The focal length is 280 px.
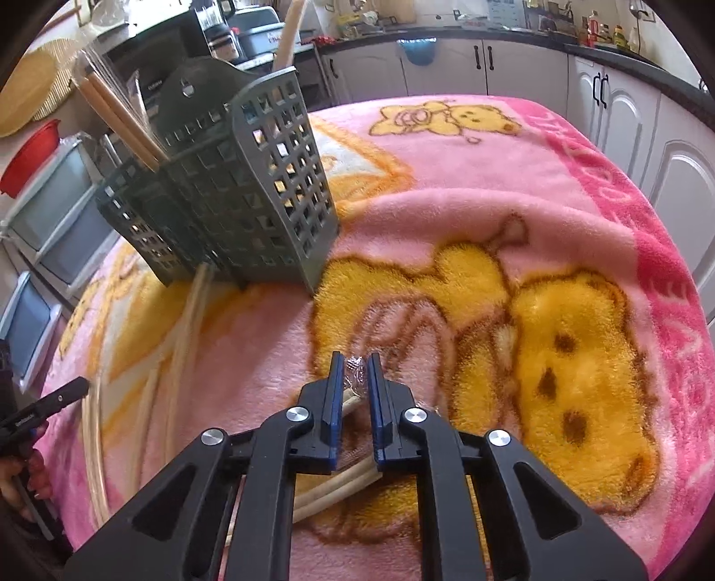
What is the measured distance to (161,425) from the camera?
0.132 metres

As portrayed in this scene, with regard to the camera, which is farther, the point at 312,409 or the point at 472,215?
the point at 472,215

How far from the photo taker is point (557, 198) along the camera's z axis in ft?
0.559

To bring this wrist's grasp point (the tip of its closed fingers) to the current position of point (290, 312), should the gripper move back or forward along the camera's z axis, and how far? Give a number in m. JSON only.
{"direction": "forward", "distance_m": 0.035}

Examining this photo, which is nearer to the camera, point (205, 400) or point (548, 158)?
point (205, 400)

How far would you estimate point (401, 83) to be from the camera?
1.073 m

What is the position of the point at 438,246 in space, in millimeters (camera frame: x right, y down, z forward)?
(53, -30, 168)

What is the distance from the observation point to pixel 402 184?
0.221 m

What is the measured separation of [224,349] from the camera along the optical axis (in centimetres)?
15.9

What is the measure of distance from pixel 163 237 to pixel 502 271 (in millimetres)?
228

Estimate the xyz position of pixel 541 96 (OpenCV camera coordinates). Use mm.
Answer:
(865, -915, 793)

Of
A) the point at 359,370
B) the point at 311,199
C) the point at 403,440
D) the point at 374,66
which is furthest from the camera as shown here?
the point at 374,66

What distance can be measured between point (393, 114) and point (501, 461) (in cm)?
44.1

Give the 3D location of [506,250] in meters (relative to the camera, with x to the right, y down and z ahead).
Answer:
(0.095, -0.027, 0.152)

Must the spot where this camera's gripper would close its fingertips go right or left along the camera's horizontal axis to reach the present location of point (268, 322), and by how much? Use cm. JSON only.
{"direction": "left", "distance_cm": 5.5}

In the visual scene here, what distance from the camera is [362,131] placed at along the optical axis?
32.8 cm

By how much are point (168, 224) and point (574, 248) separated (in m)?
0.269

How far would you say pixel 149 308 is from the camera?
0.210m

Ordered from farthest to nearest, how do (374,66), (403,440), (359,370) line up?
(374,66) → (359,370) → (403,440)

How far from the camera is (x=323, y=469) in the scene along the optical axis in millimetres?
66

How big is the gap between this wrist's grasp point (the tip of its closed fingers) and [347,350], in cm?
1.4

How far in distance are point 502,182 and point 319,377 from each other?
0.209 meters

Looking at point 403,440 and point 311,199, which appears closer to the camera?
point 403,440

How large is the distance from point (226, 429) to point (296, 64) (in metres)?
1.734

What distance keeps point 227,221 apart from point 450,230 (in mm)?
138

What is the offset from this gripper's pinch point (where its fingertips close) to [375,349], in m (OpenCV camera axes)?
(0.009, -0.009, 0.007)

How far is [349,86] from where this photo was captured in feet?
3.889
